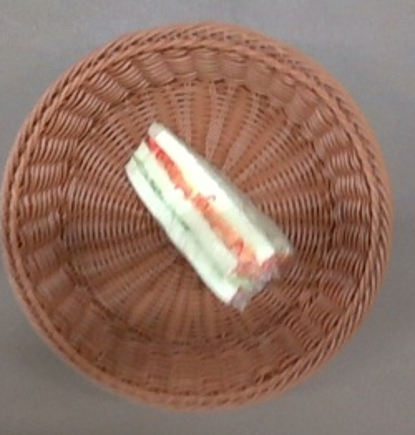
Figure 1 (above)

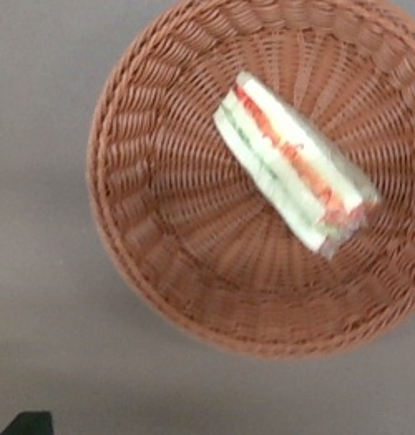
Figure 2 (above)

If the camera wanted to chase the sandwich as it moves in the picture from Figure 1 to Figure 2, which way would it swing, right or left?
right
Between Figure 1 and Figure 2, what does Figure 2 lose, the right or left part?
right
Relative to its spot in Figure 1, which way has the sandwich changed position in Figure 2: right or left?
right
